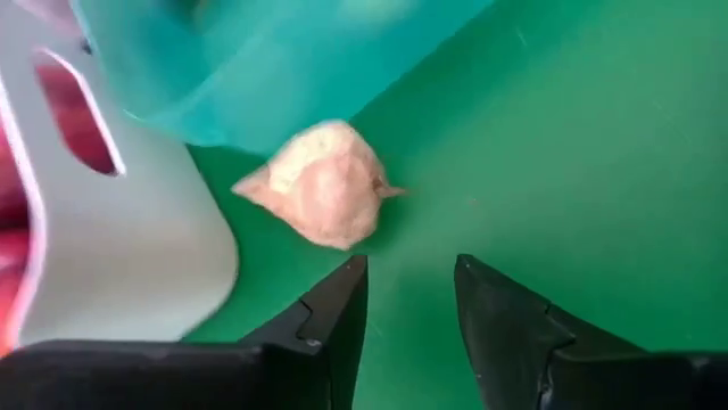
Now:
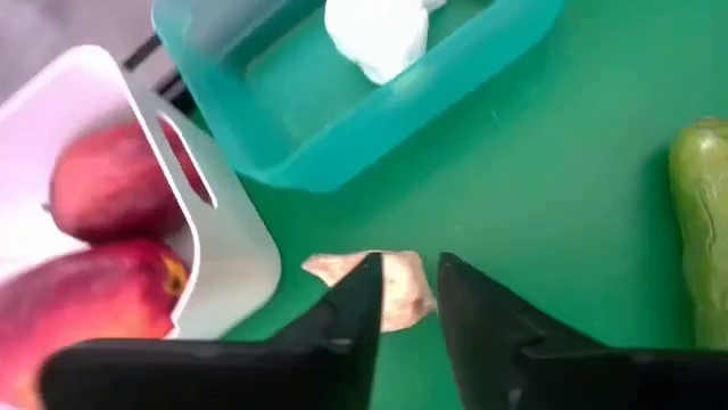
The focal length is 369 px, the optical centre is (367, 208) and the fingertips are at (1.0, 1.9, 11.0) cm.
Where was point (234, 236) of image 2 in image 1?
[163, 215]
